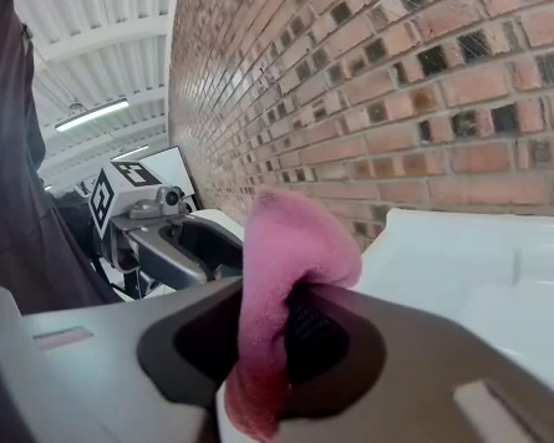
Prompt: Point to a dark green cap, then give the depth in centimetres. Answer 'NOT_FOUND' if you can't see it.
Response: NOT_FOUND

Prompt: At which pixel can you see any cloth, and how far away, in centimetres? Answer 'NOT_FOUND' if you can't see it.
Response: [284, 247], 9.2 cm

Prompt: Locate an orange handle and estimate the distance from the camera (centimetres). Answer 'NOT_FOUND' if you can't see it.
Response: NOT_FOUND

